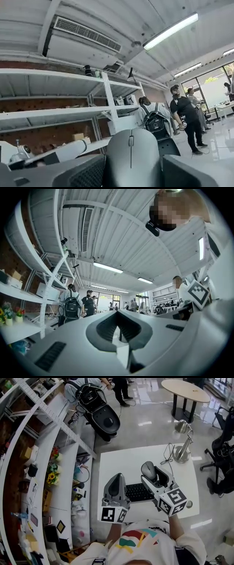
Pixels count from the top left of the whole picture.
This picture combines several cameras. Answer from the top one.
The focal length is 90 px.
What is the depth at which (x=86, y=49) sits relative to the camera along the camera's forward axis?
5.445 feet

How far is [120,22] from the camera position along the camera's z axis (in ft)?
5.340

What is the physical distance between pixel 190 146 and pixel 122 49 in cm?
279.5

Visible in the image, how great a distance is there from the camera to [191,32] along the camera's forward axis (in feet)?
6.114

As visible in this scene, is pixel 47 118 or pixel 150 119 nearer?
pixel 47 118

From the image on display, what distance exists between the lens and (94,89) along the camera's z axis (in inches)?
63.97

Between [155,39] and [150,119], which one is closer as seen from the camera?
[150,119]

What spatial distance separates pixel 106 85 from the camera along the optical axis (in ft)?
4.671

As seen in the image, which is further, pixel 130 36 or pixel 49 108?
pixel 130 36

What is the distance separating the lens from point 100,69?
227.9 centimetres

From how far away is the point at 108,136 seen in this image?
5.779 feet

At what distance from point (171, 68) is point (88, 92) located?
3.243 meters

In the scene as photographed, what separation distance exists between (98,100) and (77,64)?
0.857 meters

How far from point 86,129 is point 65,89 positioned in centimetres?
73.6

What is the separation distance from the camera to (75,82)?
1.291 m

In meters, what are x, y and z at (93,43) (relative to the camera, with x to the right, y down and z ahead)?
(-0.452, -0.908, 1.679)

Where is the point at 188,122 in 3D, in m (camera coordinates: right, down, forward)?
(1.398, 0.539, 1.476)
